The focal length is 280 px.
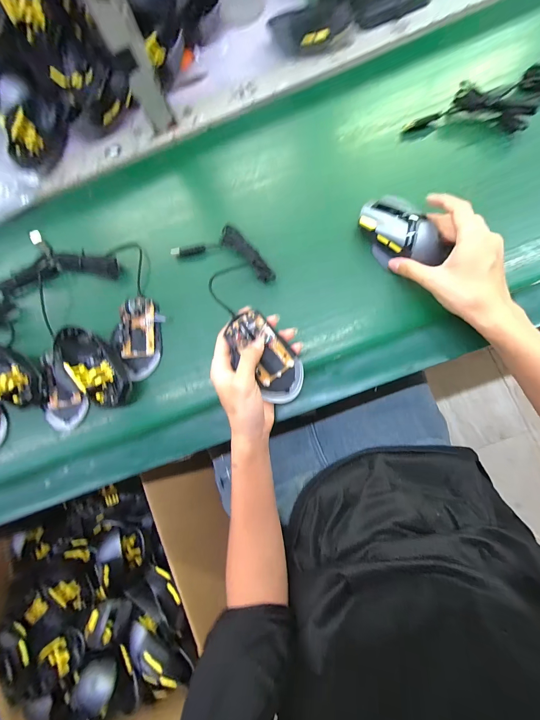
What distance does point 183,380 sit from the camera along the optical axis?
37.8 centimetres

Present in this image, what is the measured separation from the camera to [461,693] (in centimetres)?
21.7

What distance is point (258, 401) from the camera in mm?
301

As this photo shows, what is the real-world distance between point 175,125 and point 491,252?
1.526ft

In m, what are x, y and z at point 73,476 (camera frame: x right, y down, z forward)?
(-0.261, 0.154, 0.369)

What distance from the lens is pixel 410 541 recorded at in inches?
11.73

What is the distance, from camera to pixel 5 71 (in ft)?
1.323

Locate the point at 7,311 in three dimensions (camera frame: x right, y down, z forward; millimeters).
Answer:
(-390, -72, 413)

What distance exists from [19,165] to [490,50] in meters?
0.694

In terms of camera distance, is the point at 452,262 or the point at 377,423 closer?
the point at 452,262

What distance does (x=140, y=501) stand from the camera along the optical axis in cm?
52.0

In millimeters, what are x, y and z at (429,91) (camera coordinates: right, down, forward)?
(229, -388, 401)

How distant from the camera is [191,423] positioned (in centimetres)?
38.0

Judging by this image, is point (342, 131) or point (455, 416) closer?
point (342, 131)

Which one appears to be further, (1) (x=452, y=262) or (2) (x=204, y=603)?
(2) (x=204, y=603)

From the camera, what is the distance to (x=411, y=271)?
0.334 metres

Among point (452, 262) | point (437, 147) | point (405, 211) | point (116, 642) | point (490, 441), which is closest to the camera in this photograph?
point (452, 262)

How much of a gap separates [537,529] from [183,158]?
1415mm

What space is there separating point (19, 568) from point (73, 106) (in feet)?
2.721

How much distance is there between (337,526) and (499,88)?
60.9 centimetres

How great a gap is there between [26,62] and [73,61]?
0.072 m

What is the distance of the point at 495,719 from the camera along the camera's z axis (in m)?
0.203

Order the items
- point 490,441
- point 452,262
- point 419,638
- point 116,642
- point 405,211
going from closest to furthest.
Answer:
1. point 419,638
2. point 452,262
3. point 405,211
4. point 116,642
5. point 490,441
